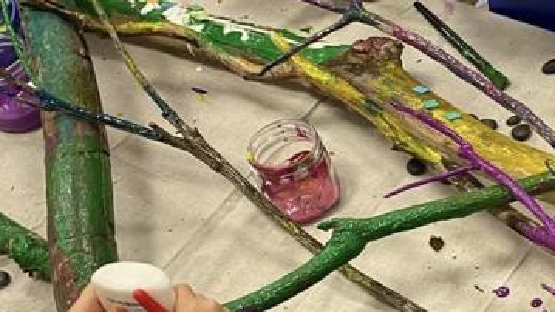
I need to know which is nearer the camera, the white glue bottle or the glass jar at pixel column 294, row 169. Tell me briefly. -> the white glue bottle
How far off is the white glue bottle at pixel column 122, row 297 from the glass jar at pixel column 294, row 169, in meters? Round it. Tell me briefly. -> They're about 0.4 m apart.
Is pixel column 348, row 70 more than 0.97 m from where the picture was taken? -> yes
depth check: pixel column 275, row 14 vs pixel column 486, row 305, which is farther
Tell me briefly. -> Pixel column 275, row 14, it's more distant.
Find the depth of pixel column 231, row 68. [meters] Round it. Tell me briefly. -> Approximately 1.6 m.
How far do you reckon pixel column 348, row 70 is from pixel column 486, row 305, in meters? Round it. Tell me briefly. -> I'd say 0.3 m.
